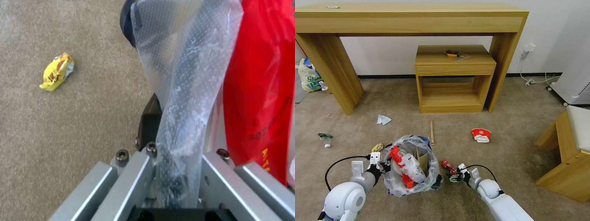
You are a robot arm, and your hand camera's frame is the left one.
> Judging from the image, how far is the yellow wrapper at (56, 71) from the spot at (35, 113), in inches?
Approximately 3.8in.
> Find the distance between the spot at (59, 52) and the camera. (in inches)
It's about 17.6in away.
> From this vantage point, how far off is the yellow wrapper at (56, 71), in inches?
Roughly 16.0in.
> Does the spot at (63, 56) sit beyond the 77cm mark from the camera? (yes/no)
no
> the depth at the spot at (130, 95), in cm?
Close to 42.7cm.
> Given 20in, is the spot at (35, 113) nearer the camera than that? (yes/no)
yes
